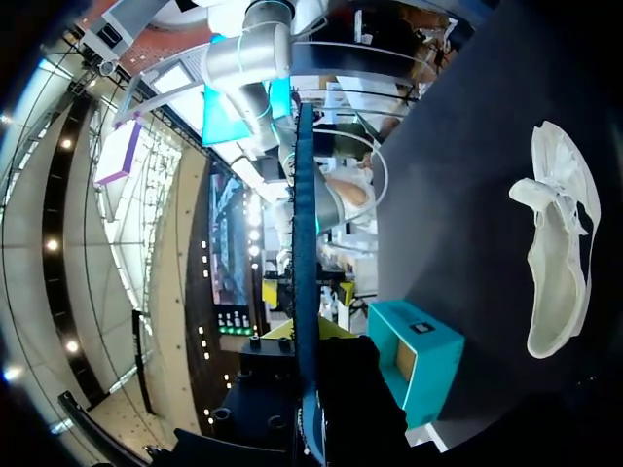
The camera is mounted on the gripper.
Q: Can you estimate how far the surface at (433, 87) is from the surface at (158, 360)? [m]
A: 6.516 meters
Q: Tell me which of the surface at (433, 87) and the surface at (383, 254) sits nearer to the lens.
A: the surface at (433, 87)
Q: What is the depth value of the surface at (348, 259)? [m]
A: 3.183 meters
Q: What's farther from the viewpoint: the surface at (140, 243) or the surface at (444, 298)?
A: the surface at (140, 243)
Q: farther from camera: the surface at (158, 360) or the surface at (383, 293)?
A: the surface at (158, 360)
